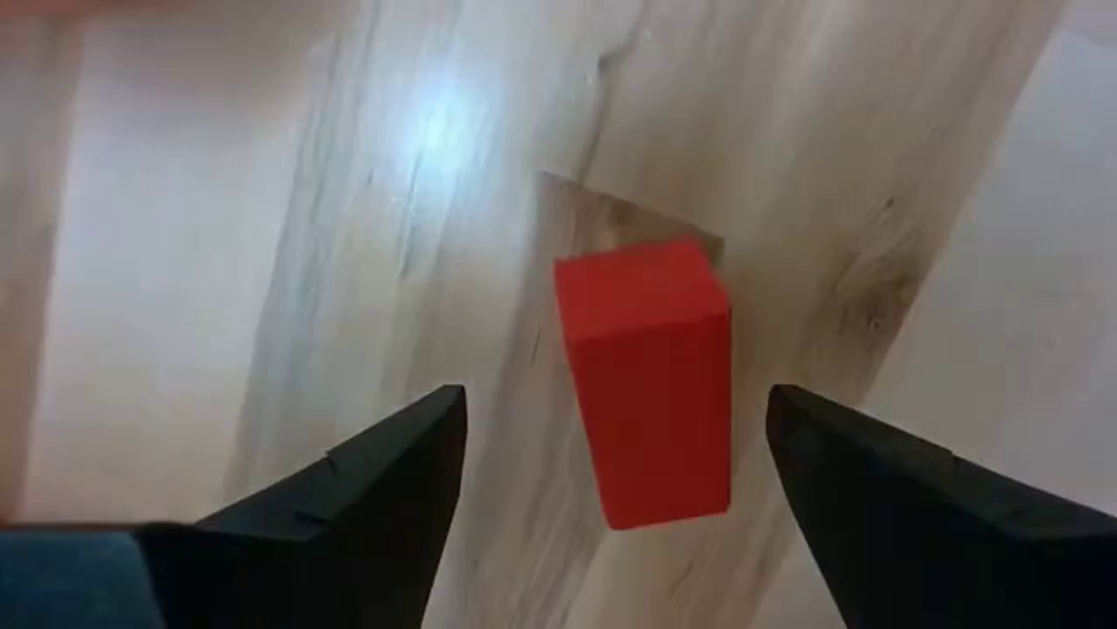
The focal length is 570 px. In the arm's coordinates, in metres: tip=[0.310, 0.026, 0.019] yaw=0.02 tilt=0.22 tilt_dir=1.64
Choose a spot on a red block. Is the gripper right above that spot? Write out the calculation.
Red block: pixel (644, 385)
Going straight down, the gripper lands at: (615, 418)
Offset right in the picture ~ 0.004 m
Offset up in the picture ~ 0.009 m
Picture right, in the arm's axes = (cos(yaw), sin(yaw)) = (cos(0.02), sin(0.02)) = (1.000, 0.020)
Picture up, in the arm's axes = (-sin(yaw), cos(yaw)) = (-0.020, 1.000)
Move = offset right * picture right + offset up * picture up = 0.004 * (1.000, 0.020) + 0.009 * (-0.020, 1.000) = (0.004, 0.009) m
New position = tip + move = (0.310, 0.026) + (0.004, 0.009) = (0.314, 0.035) m
Distance to move = sqrt(0.004**2 + 0.009**2) = 0.010 m
Lined up (within 0.02 m)? 0.010 < 0.02, so yes
